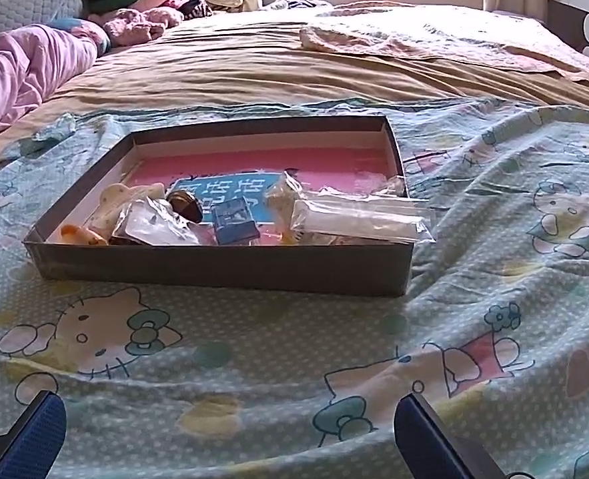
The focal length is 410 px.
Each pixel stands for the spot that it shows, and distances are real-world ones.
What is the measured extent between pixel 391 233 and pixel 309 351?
0.086 metres

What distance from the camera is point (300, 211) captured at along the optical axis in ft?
0.838

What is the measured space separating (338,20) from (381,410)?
128.8 cm

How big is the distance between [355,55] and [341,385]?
2.397 feet

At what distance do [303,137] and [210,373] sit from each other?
298 millimetres

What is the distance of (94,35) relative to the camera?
1.256m

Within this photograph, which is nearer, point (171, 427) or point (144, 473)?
point (144, 473)

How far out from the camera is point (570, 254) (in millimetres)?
270

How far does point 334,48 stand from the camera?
2.648 ft

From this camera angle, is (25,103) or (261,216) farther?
(25,103)

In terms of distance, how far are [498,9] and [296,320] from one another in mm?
2838

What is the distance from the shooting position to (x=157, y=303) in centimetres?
27.2

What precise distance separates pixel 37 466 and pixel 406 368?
0.592ft

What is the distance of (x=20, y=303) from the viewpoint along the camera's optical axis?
280 mm

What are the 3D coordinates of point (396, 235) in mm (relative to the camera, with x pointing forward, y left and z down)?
(243, -62, -3)

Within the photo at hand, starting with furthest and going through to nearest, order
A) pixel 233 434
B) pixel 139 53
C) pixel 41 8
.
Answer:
1. pixel 41 8
2. pixel 139 53
3. pixel 233 434

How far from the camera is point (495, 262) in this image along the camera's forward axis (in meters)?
0.277

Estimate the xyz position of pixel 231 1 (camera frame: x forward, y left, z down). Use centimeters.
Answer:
(215.2, 31.7, -144.4)

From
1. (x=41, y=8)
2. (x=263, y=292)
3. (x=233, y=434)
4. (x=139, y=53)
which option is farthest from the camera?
(x=41, y=8)

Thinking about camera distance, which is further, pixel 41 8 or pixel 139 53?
pixel 41 8

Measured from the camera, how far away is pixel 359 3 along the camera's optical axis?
1.484 metres

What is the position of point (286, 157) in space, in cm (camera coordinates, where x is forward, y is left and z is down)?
(43.3, 0.7, -8.7)

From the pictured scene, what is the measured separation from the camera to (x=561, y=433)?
0.544ft
